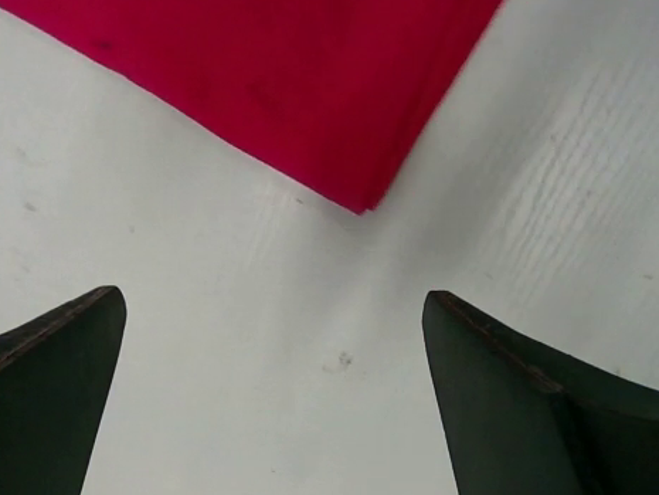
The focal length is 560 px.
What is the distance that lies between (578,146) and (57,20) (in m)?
0.246

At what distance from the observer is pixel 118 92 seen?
26.5cm

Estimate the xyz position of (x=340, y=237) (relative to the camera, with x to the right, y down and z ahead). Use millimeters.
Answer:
(5, -5, 266)

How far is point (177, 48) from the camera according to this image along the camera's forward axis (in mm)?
249

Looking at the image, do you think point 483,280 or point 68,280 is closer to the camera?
point 483,280

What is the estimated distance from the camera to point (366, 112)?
0.798 ft

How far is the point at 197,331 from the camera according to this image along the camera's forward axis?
0.296 metres

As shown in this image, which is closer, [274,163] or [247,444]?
[274,163]

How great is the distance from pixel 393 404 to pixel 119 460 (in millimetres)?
175

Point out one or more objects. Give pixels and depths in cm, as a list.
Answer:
- shirt [271,16]: 23.7 cm

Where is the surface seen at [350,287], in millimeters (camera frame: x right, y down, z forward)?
(10, 19, 272)

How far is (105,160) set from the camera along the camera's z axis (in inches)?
10.91

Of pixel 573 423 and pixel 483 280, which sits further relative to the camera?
pixel 483 280

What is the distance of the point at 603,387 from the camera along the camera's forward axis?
0.085 m

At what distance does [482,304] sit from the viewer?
0.862 ft

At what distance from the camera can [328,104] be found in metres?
0.244

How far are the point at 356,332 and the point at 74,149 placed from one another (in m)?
0.173

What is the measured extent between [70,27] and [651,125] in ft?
0.859
